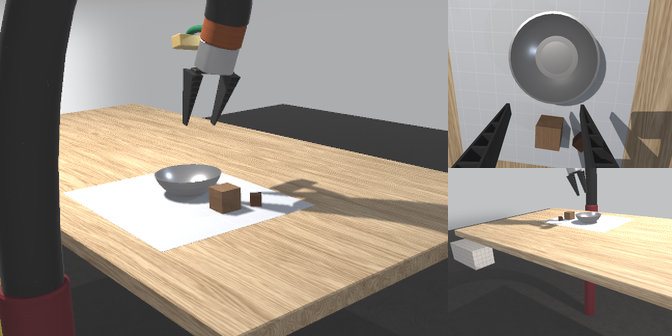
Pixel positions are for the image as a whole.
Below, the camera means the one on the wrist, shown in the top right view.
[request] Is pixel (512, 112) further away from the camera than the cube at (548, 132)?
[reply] Yes.
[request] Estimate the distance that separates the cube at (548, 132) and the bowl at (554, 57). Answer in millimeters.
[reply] 120 mm.
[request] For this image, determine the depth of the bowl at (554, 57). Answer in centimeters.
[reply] 26.7 cm.
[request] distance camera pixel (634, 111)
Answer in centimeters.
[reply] 27.9 cm.
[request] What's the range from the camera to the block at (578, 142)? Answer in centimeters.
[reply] 28.4 cm.
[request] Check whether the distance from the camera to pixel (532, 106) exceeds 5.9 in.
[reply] Yes.
